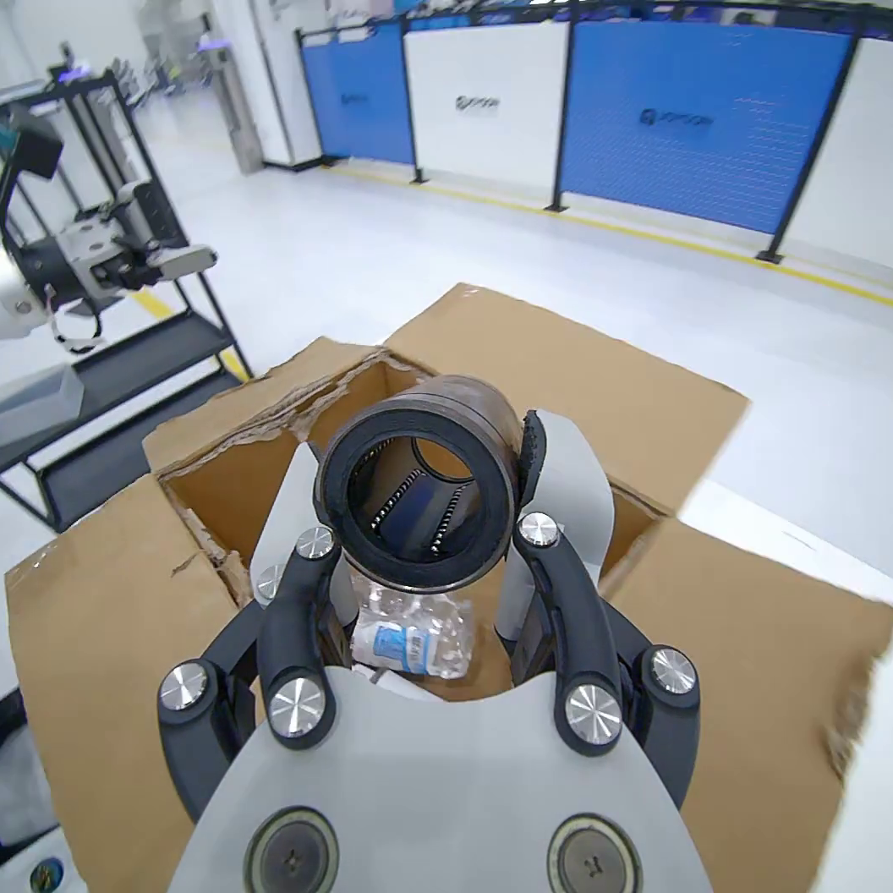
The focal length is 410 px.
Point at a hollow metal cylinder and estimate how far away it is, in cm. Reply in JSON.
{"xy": [421, 528], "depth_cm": 11.6}
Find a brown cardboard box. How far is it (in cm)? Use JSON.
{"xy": [135, 587], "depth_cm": 24.6}
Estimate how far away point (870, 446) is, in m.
1.363
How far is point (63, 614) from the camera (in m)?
0.235
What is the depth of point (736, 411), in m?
0.296
